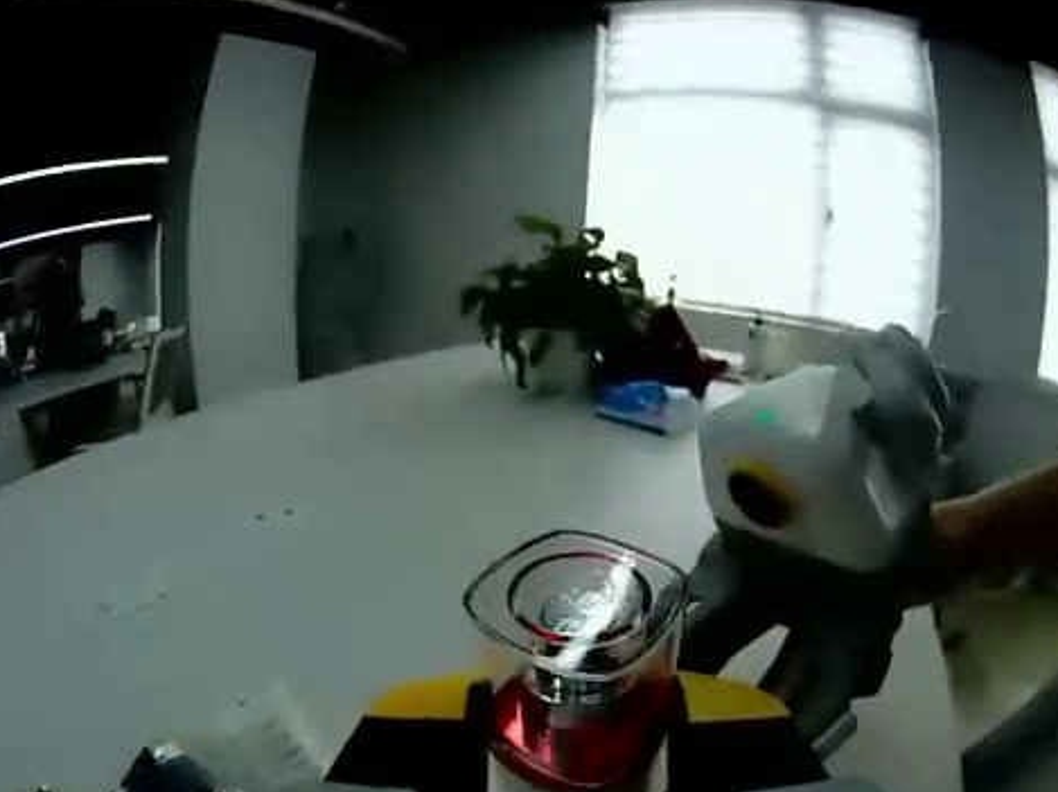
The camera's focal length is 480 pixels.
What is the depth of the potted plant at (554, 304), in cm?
90.4
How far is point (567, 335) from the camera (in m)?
0.856
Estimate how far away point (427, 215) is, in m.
2.554
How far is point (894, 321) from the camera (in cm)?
182.4
